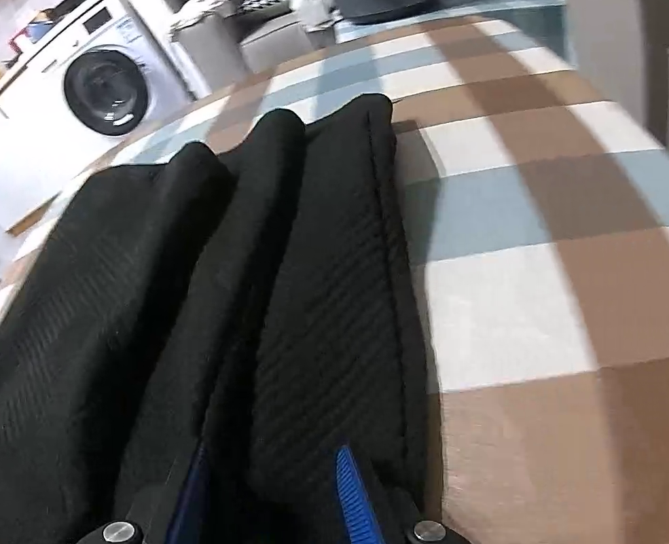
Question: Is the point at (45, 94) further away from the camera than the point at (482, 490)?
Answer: yes

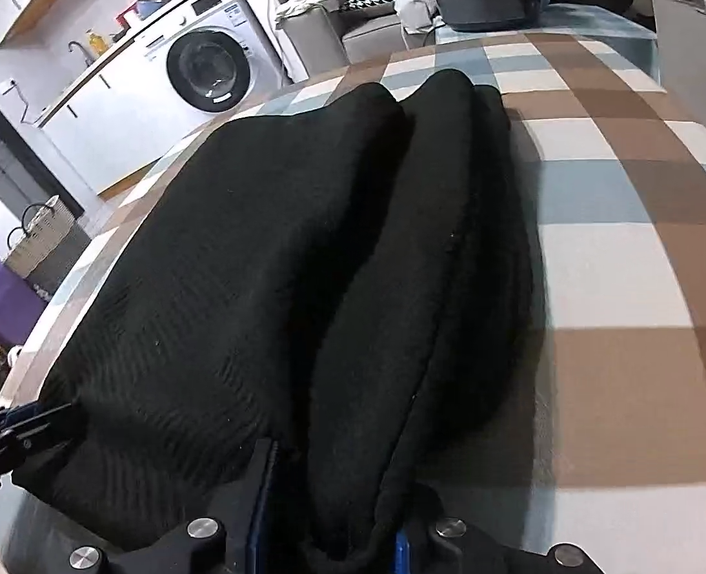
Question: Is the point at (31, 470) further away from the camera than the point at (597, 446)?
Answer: yes

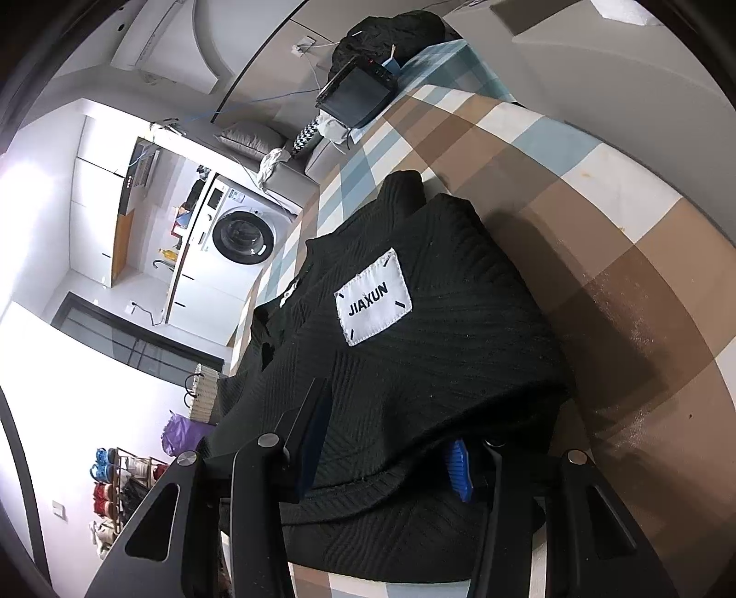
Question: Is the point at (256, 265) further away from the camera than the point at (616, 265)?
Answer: yes

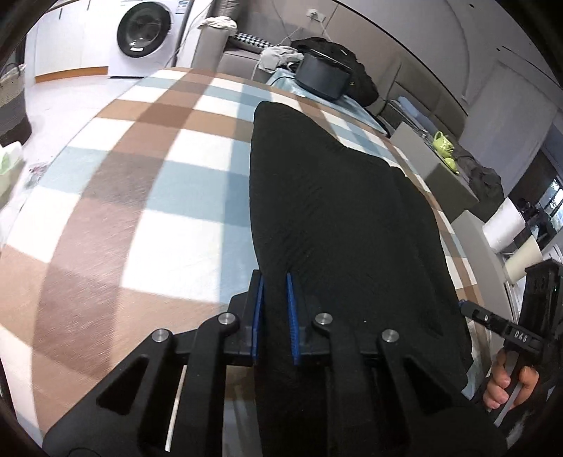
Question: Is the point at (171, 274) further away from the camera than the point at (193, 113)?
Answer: no

